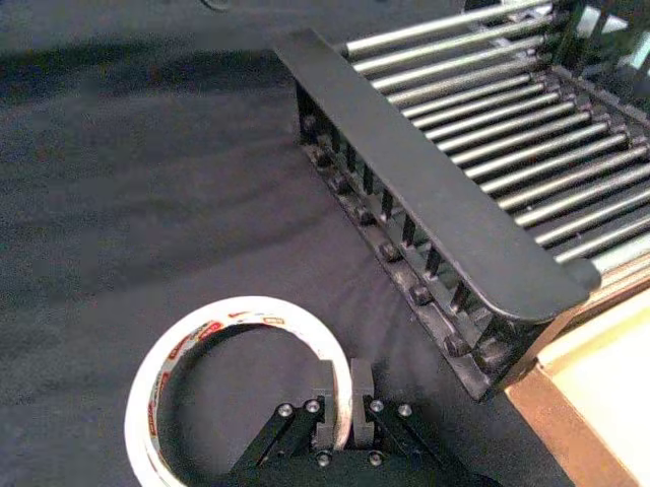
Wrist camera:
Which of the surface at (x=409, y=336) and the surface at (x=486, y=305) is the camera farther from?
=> the surface at (x=409, y=336)
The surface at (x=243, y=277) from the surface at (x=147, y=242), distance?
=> 7.0 centimeters
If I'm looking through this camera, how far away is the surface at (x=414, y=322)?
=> 20.7 centimeters
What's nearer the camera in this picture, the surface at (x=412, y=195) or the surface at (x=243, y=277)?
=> the surface at (x=412, y=195)
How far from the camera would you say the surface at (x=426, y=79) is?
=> 31.0 centimeters
